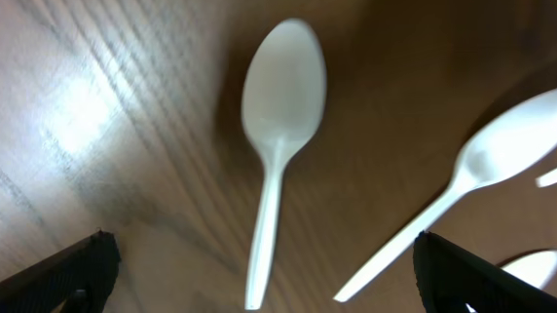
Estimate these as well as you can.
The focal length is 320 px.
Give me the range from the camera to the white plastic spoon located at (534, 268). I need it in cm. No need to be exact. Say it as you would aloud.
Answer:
twenty centimetres
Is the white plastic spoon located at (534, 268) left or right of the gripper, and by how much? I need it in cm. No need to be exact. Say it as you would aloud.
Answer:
seventeen centimetres to the right
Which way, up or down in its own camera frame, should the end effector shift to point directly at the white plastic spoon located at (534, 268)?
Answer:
down
